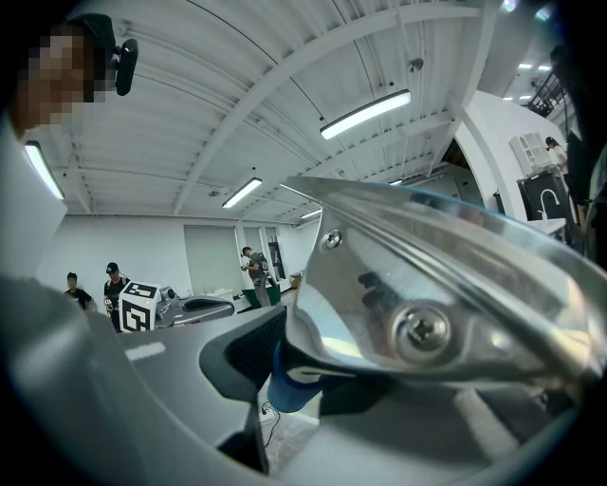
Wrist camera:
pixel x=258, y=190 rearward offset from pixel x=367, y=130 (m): 1.27
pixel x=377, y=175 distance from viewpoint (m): 3.73
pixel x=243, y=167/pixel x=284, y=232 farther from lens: pixel x=284, y=232
